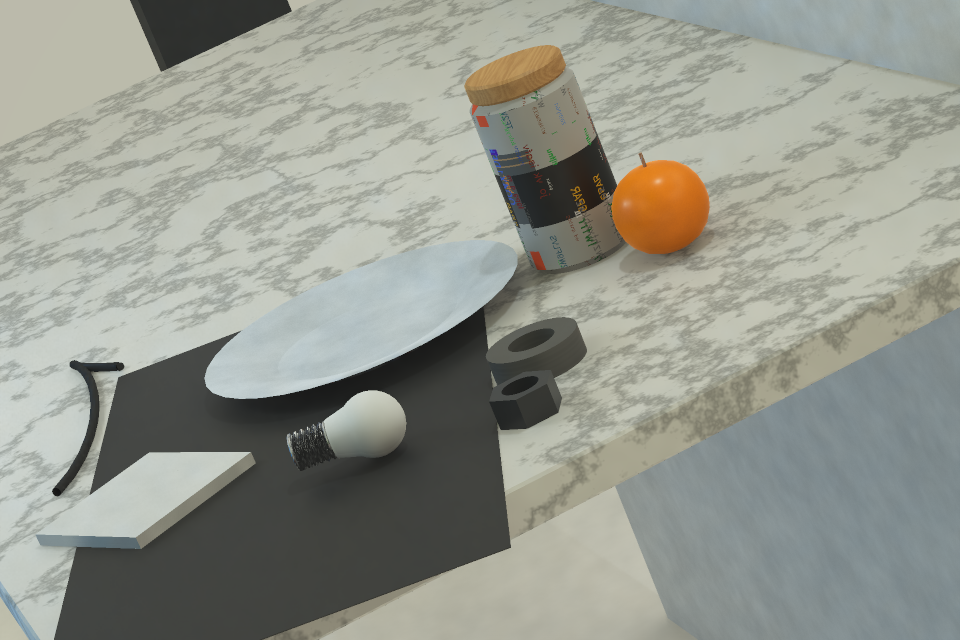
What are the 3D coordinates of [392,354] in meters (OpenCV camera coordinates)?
(-0.059, 0.023, 2.002)

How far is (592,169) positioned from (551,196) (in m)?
0.035

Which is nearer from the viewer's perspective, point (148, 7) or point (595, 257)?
point (595, 257)

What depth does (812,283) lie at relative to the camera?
1859 millimetres

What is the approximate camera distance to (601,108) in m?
2.424

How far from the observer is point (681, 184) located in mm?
1988

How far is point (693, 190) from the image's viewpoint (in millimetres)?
1992

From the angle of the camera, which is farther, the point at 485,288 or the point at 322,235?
the point at 322,235

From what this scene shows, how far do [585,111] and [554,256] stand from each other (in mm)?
103

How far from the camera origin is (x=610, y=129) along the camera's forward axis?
2356 mm

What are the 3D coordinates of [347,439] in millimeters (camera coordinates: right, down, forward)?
(-83, 75, 1844)

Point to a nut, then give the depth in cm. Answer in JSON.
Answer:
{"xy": [525, 400], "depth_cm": 180.8}

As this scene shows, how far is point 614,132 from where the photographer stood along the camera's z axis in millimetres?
2344

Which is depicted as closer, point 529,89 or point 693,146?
point 529,89

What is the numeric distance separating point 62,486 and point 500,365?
0.347m

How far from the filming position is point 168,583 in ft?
5.896

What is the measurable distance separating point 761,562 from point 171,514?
4.364 ft

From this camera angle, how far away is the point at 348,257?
7.550ft
